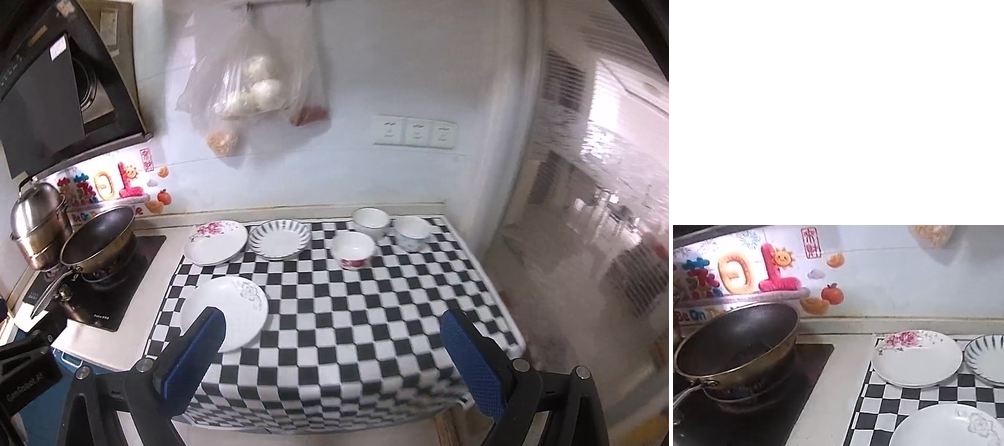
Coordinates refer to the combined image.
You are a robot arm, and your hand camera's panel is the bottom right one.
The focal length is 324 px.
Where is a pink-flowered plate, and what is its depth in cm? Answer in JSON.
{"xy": [915, 358], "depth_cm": 78.4}
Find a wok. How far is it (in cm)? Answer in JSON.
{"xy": [737, 350], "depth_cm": 77.7}
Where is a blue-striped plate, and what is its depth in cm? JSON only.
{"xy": [1003, 360], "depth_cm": 72.7}
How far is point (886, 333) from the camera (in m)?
0.89
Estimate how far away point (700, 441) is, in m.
0.66
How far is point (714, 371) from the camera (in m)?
0.72
